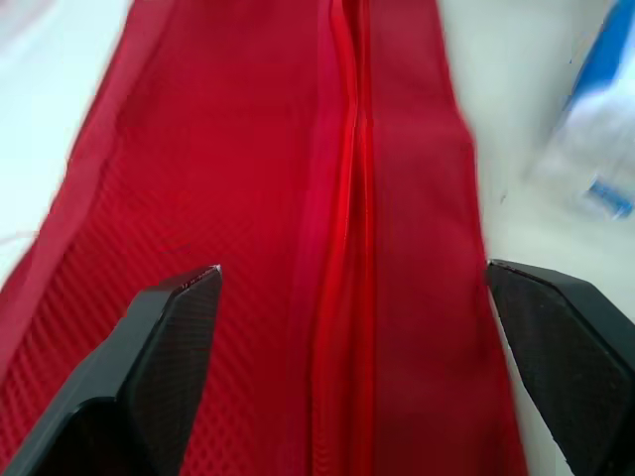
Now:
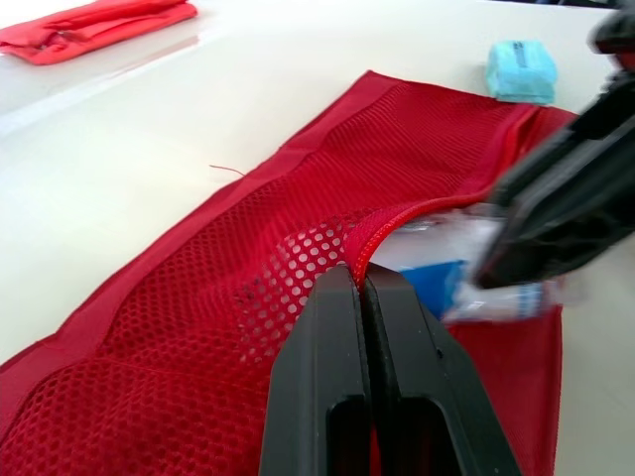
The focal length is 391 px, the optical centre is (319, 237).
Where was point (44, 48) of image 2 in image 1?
out of view
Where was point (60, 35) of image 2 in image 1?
out of view
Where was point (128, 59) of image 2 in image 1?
out of view
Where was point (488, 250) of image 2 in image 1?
moved
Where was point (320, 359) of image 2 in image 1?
on the gripper
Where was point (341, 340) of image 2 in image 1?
on the gripper
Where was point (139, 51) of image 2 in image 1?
out of view
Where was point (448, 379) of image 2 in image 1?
on the gripper
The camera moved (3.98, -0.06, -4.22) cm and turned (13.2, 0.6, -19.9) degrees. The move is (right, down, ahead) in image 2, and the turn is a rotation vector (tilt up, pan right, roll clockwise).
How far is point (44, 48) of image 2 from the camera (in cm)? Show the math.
In image 1: out of view, so can't triangulate
Depth by eye ≈ 39.1 cm
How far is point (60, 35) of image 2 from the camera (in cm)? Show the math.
In image 1: out of view, so can't triangulate
Depth by eye ≈ 39.9 cm
